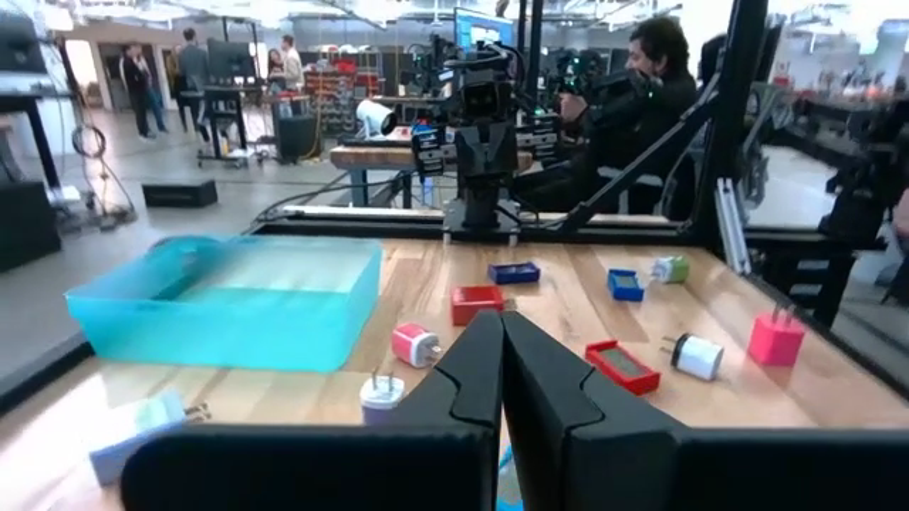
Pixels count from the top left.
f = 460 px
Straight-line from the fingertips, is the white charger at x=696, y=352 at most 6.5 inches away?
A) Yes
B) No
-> B) No
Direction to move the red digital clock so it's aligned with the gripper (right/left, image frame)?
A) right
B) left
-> B) left
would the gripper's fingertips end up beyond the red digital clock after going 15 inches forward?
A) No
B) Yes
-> B) Yes
